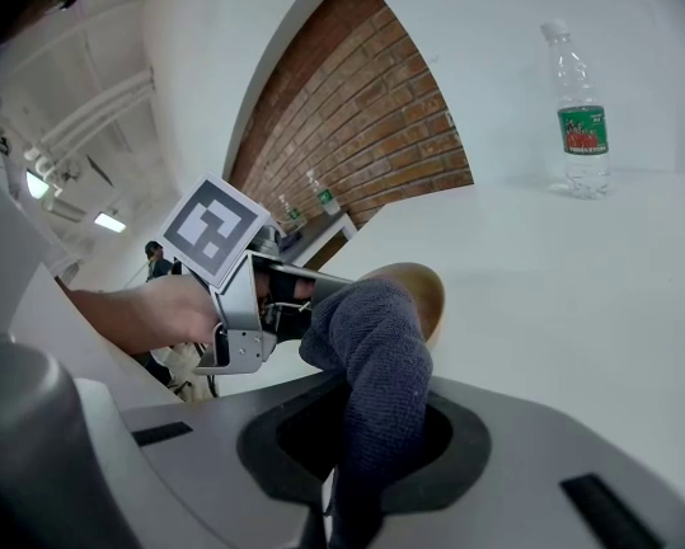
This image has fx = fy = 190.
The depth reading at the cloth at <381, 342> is 8cm.
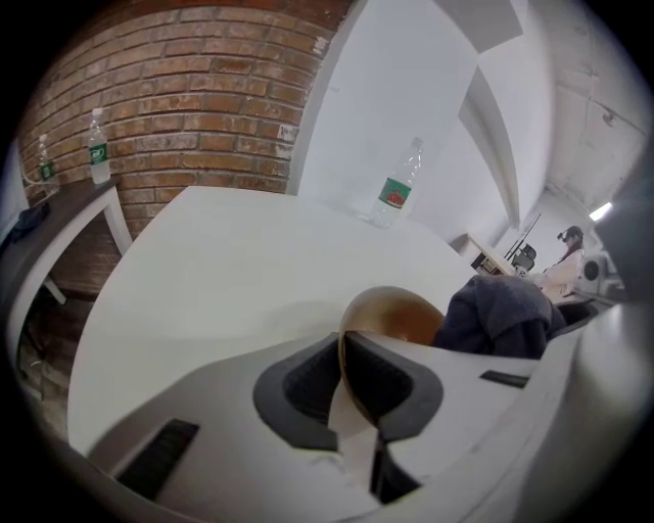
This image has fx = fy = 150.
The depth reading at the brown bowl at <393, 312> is 14cm.
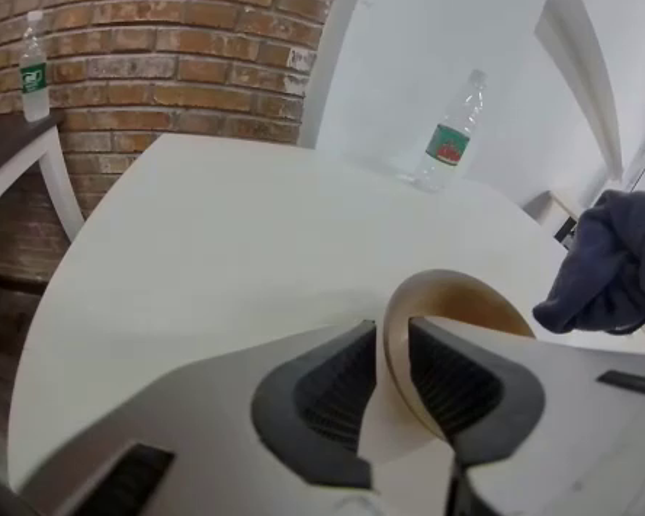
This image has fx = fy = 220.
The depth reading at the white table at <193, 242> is 18cm.
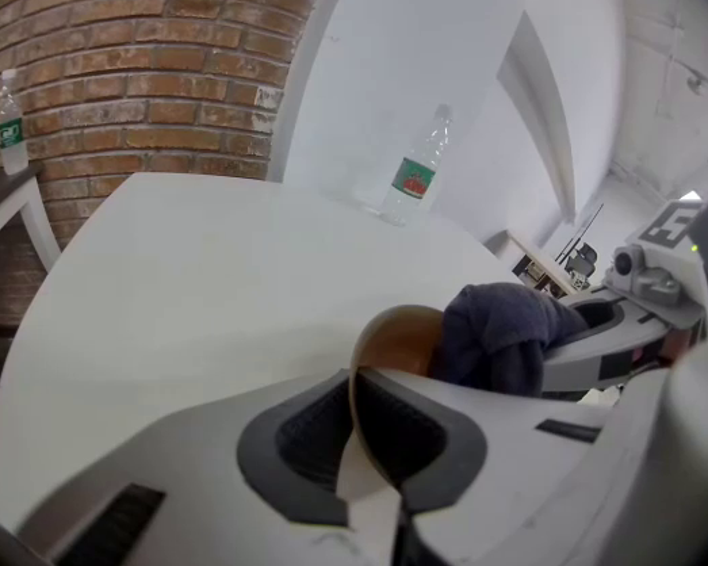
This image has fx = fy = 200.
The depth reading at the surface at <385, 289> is 23cm.
